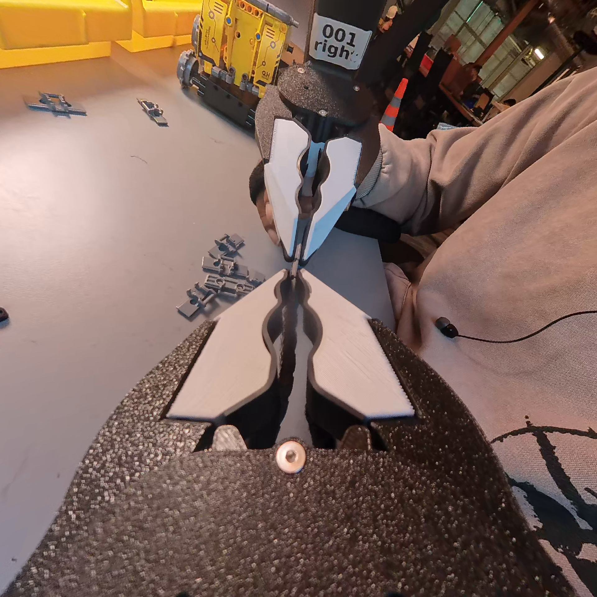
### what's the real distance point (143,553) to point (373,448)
In the real scene, point (143,553) and point (373,448) are separated by 4.8cm, point to point.

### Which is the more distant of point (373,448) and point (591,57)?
Comparing how far point (373,448) and point (591,57) are from the camera, the farther is point (591,57).

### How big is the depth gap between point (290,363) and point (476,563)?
Point (290,363) is farther from the camera than point (476,563) by 16.1cm.

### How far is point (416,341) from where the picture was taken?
Looking through the camera, point (416,341) is about 26.1cm away.

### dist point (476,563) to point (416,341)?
distance from point (476,563) to point (416,341) is roughly 24.1cm

